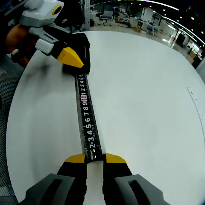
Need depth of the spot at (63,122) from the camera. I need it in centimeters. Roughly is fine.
14 cm
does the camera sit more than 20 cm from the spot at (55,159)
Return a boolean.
false
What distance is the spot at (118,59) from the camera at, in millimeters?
241 mm
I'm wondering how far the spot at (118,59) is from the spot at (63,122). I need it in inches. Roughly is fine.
9 in
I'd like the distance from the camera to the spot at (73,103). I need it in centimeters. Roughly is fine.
16 cm
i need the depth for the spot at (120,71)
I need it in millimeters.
213 mm
